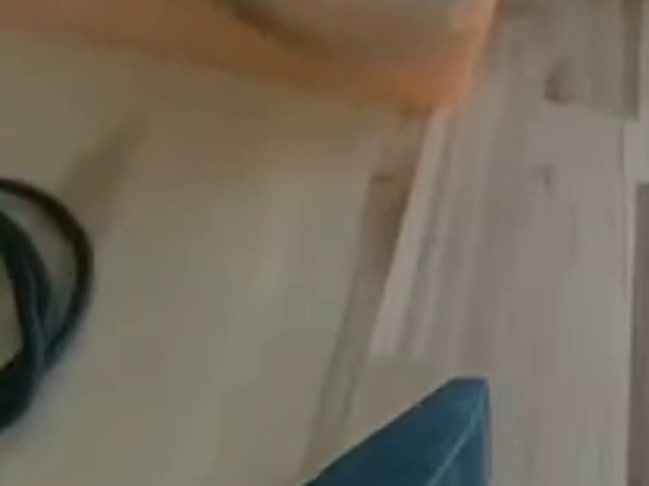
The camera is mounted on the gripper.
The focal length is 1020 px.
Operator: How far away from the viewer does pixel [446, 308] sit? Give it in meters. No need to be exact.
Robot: 0.35 m.
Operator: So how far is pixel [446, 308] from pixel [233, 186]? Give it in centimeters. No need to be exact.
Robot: 9 cm.
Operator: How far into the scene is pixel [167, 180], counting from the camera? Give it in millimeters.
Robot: 391 mm.
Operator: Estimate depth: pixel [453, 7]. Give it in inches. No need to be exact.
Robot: 15 in.
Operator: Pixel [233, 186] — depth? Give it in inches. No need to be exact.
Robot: 15 in.
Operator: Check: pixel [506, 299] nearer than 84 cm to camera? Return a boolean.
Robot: True
